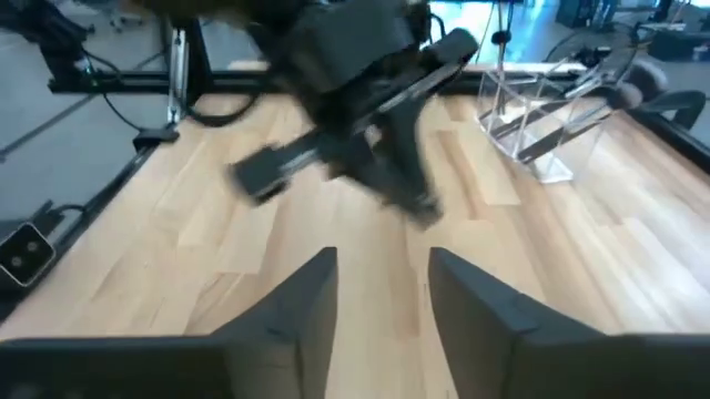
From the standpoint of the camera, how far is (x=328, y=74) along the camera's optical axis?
177 mm

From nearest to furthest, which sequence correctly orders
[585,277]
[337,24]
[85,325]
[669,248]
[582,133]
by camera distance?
[337,24] → [85,325] → [585,277] → [669,248] → [582,133]

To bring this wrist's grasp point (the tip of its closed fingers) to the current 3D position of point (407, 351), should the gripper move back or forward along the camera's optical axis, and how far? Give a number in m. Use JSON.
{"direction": "forward", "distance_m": 0.162}

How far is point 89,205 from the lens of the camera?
15.69 inches

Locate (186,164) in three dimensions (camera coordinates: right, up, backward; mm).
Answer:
(-216, 48, -470)

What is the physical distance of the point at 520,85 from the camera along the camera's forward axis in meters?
0.499

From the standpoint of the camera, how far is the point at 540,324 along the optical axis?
0.063 meters

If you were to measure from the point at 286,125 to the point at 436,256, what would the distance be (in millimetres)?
487

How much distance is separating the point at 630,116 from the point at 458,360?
26.08 inches

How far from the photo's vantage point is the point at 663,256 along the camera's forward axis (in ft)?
1.126

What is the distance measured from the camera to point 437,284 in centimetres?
9.6

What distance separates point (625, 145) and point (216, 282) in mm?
559

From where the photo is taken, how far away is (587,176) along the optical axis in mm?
444

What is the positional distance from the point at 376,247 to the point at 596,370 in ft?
1.019

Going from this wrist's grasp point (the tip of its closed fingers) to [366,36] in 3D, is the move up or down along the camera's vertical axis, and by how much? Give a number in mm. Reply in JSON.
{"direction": "up", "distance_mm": 101}

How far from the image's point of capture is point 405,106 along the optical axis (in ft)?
0.721

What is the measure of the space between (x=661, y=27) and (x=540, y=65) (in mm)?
3761

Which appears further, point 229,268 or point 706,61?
point 706,61

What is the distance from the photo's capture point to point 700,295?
1.014ft

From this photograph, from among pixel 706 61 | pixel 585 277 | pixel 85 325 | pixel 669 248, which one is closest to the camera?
pixel 85 325

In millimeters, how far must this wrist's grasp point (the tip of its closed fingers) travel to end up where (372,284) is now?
218

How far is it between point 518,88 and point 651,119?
0.225m

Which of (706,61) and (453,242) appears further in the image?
(706,61)

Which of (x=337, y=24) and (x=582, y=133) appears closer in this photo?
(x=337, y=24)

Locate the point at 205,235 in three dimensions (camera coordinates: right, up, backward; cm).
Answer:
(-14.9, -3.5, -36.8)

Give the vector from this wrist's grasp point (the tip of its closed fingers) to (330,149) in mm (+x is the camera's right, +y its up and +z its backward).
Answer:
(-24, 51, -112)

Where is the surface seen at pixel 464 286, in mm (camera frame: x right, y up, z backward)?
(25, -19, -79)
